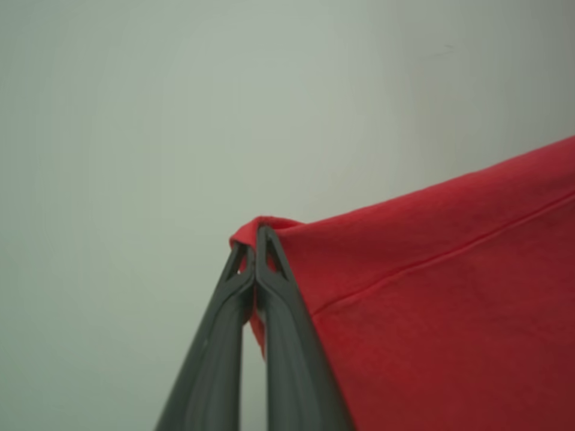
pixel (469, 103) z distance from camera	69.2 centimeters
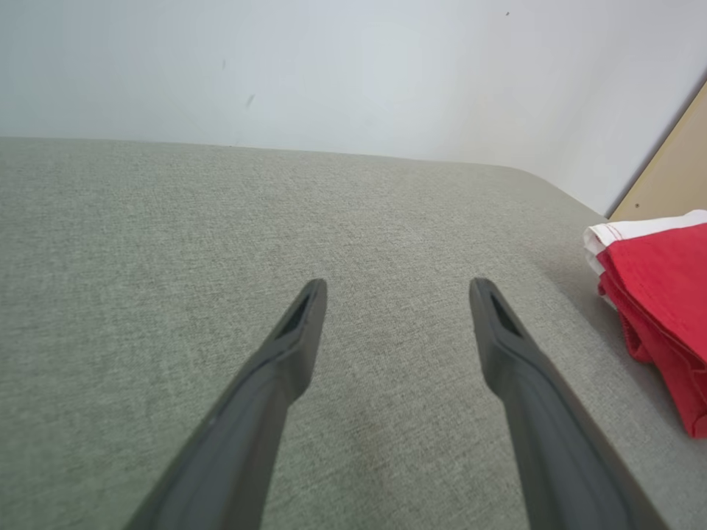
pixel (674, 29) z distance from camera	73.9 centimeters
